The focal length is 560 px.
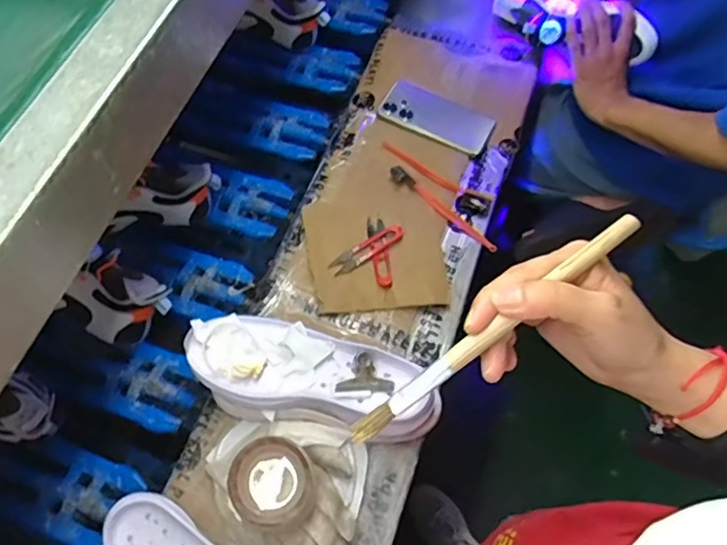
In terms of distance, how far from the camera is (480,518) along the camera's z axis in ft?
4.280

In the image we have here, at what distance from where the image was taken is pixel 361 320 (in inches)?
26.18

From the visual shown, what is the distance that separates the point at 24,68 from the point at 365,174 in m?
0.482

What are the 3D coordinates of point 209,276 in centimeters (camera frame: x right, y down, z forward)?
(-20.1, 0.5, 71.6)

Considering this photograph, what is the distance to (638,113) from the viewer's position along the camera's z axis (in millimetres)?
783

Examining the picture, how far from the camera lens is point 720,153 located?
0.697 metres

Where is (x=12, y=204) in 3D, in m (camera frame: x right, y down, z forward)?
(-0.188, -0.036, 0.285)

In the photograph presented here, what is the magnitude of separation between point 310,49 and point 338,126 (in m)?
0.186

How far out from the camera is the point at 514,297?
311 millimetres

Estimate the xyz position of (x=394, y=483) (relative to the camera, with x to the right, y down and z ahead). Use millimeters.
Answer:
(32, 222, 596)

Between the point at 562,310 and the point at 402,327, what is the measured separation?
1.217ft

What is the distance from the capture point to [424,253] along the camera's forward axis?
714 millimetres

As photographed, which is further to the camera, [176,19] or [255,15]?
[255,15]

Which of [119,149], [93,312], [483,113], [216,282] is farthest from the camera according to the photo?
[483,113]

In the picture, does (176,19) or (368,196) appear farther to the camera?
(368,196)

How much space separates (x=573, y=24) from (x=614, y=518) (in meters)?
0.665

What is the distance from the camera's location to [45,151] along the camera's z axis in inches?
11.85

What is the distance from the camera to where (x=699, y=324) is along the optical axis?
3.892 ft

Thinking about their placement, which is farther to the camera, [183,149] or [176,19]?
[183,149]

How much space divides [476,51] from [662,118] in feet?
0.953

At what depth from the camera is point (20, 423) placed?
0.558 meters

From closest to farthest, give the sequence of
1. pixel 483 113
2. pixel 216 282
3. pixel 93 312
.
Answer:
pixel 93 312 < pixel 216 282 < pixel 483 113

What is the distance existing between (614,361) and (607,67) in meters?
0.623
